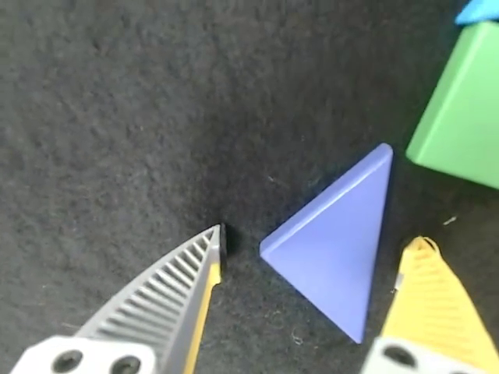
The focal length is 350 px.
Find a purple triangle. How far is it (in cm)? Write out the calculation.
Position in the image: (336, 250)
Edges: (277, 228), (377, 244)
Apparent span = √((377 − 277)² + (244 − 228)²) = 101 px
True span ≈ 3.0 cm
Depth = focal length × true span ÷ apparent span = 350 × 3.0 ÷ 101 = 10.4 cm
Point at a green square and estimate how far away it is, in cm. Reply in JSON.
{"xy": [461, 117], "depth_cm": 8.7}
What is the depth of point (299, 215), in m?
0.105
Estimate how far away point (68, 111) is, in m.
0.096
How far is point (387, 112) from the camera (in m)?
0.093
